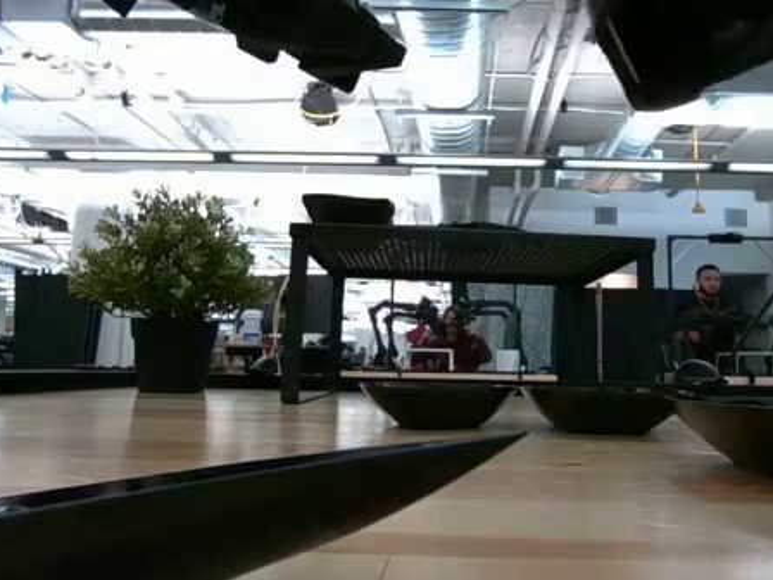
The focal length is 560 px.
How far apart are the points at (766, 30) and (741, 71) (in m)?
0.01
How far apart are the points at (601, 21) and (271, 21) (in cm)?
24.8
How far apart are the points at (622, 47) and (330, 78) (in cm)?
31.6
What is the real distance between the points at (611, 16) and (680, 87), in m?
0.04
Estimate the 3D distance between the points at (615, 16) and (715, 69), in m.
0.04
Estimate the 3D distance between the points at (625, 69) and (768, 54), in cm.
3.5
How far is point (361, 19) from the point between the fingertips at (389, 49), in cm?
2.1
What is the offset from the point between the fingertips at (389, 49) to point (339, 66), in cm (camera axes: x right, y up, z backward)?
-3.3, 0.2, -2.7
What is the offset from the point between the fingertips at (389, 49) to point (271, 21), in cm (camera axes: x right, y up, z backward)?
-6.1, 1.0, 0.9
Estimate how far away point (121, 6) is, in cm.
37.3
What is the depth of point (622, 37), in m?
0.12
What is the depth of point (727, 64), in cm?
13.1
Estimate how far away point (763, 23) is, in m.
0.12
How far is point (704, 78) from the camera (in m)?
0.14
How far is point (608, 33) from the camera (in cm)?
11.6
